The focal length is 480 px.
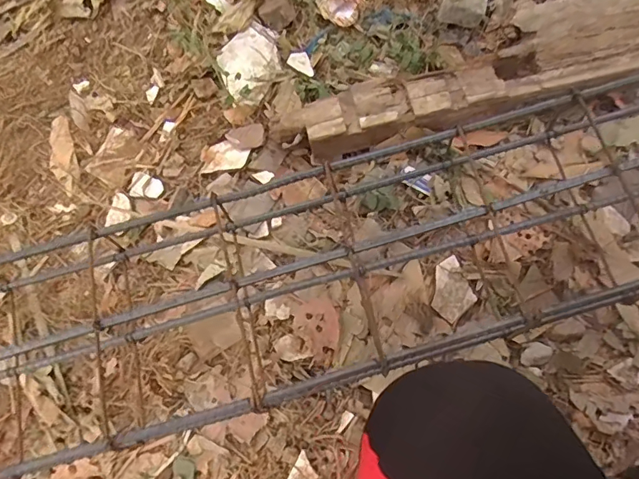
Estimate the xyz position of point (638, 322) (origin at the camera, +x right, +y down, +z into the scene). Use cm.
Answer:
(42.6, 11.1, 62.1)

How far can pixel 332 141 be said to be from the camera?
0.70 meters

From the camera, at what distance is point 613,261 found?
0.64m

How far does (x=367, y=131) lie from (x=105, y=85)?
0.44 m

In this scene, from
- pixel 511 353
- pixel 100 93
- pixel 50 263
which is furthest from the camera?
pixel 100 93

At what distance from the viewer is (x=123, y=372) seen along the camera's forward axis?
66.0cm

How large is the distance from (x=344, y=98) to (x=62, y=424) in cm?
59.0

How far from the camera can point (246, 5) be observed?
2.511 feet

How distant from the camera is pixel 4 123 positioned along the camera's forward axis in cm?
78.1

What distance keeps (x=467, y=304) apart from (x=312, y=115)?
345mm

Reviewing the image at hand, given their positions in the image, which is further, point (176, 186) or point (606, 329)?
point (176, 186)

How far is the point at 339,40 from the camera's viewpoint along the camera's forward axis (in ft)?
2.58

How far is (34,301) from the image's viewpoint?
0.70 m

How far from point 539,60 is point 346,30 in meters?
0.30

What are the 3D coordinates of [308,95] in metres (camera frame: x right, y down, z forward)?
(-0.017, -0.228, 0.760)

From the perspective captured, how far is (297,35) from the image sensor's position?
793 mm

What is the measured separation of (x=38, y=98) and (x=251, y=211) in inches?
16.09

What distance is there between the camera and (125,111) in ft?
2.56

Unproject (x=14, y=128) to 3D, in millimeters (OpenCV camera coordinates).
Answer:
(-483, -177, 780)

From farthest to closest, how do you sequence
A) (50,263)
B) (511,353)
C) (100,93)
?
(100,93)
(50,263)
(511,353)

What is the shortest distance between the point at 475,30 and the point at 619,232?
1.264 feet

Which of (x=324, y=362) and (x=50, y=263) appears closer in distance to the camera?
(x=324, y=362)

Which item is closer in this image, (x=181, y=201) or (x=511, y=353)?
(x=511, y=353)
